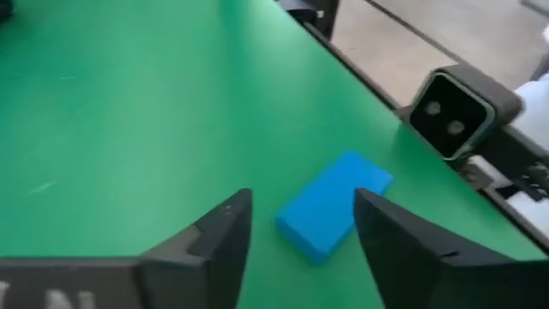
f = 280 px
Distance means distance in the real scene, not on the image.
* **point (173, 137) to point (495, 61) straight line:** 192.4 cm
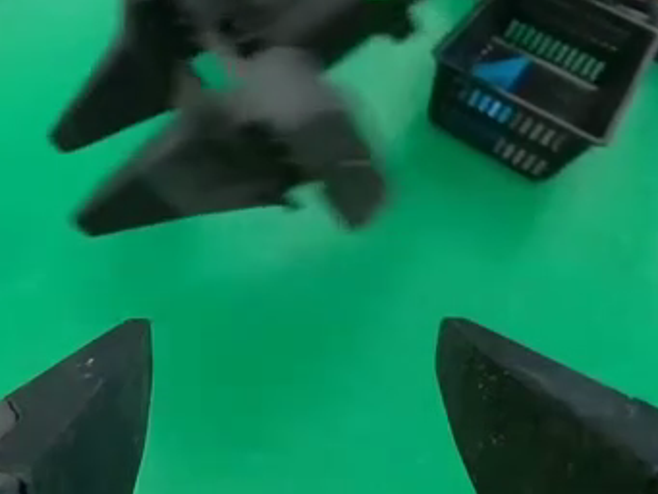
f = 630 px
* **point (612, 319) to point (477, 471) straight line:** 30.1 cm
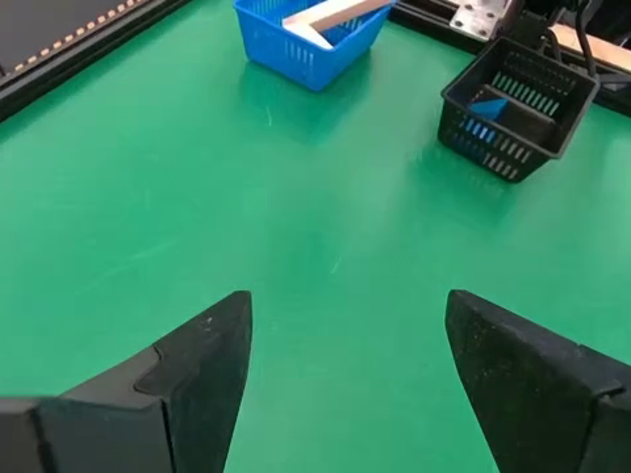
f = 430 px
* **point (542, 250) to point (423, 28) straight line:** 32.2 cm
